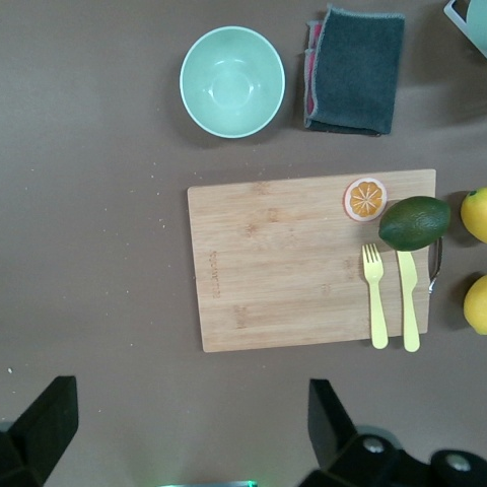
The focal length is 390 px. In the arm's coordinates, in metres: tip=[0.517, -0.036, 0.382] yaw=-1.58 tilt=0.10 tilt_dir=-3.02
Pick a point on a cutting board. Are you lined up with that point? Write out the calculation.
Cutting board: pixel (290, 264)
Where the gripper would land: (208, 231)
Gap right in the picture ≈ 0.112 m
Gap up in the picture ≈ -0.048 m
Picture right, in the arm's axes = (cos(yaw), sin(yaw)) = (cos(-1.58), sin(-1.58)) = (-0.009, -1.000)
Picture up, in the arm's axes = (-sin(yaw), cos(yaw)) = (1.000, -0.009)
Move = gap right * picture right + gap up * picture up = 0.112 * (-0.009, -1.000) + (-0.048) * (1.000, -0.009) = (-0.049, -0.112) m
Goal = tip + move = (0.517, -0.036) + (-0.049, -0.112) = (0.468, -0.148) m
Distance to move = sqrt((-0.049)^2 + (-0.112)^2) = 0.122 m
Lined up (within 0.02 m)? 0.122 >= 0.02, so no
